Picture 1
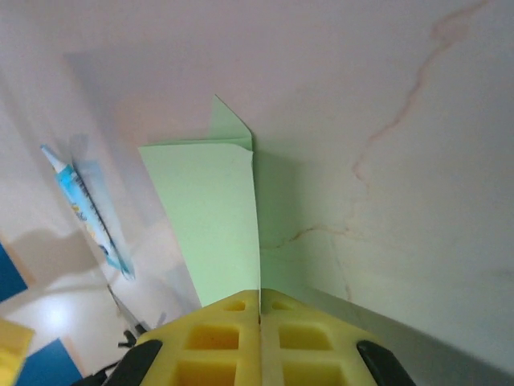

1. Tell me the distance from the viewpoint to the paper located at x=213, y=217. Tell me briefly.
The paper located at x=213, y=217 sits about 125 mm away.
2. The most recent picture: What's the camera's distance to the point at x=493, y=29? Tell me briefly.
40 mm or so.
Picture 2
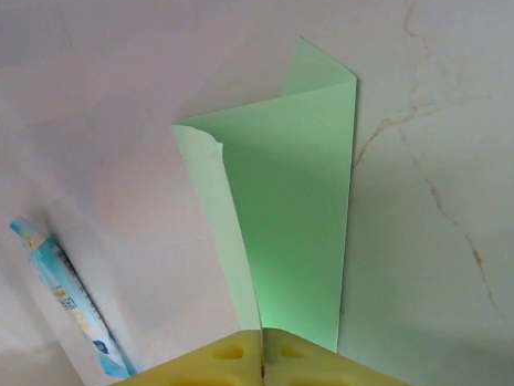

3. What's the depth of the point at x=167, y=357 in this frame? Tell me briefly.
Roughly 285 mm from the viewpoint.
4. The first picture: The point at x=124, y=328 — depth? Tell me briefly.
Its depth is about 732 mm.
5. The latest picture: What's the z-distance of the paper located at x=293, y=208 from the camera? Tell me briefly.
It's about 121 mm away.
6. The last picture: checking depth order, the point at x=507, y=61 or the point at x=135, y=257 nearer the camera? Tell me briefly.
That's the point at x=507, y=61.
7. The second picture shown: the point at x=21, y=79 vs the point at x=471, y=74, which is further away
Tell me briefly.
It's the point at x=21, y=79.
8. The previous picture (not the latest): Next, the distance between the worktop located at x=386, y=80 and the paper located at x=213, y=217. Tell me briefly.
Roughly 87 mm in a straight line.
